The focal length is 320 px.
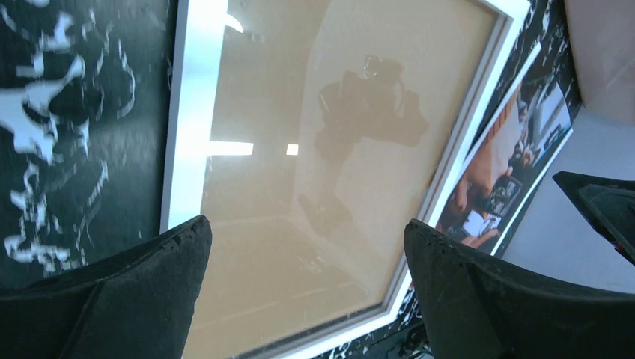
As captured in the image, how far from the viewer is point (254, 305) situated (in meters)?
0.319

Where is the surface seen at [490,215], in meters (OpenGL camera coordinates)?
(0.312, -0.058, -0.560)

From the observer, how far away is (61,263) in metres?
0.202

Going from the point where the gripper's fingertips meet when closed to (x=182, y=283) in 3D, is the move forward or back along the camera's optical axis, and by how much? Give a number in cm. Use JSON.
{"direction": "back", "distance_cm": 3.4}

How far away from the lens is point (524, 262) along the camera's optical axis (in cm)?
80.4

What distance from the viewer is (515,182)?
0.562 meters

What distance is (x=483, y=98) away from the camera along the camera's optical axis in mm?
362

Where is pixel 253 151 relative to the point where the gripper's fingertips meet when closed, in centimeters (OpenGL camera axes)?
(-4.1, 4.1, -9.3)

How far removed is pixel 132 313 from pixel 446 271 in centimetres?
9.1

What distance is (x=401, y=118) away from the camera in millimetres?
325

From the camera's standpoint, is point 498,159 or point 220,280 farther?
point 498,159

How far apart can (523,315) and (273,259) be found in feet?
0.845

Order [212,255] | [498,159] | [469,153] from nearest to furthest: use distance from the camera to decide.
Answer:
1. [212,255]
2. [469,153]
3. [498,159]

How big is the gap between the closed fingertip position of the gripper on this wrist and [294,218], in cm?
14.9

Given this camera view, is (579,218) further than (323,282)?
Yes

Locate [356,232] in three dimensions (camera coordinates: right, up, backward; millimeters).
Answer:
(50, -55, -363)

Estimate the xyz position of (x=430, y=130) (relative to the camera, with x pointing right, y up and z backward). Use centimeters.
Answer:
(13.4, 5.9, -36.5)

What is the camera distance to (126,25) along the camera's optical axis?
0.553 feet

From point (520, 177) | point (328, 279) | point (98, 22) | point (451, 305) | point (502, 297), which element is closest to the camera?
point (502, 297)

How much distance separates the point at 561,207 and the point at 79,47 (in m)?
0.913

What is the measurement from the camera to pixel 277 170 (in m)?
0.263

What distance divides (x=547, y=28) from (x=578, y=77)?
0.595ft

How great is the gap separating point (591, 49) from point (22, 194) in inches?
25.96

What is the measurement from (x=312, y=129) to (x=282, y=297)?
0.598ft

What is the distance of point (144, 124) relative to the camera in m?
0.195

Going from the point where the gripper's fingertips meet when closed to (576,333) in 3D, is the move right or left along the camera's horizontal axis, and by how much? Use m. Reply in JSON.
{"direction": "right", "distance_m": 0.047}

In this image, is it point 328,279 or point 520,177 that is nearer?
point 328,279
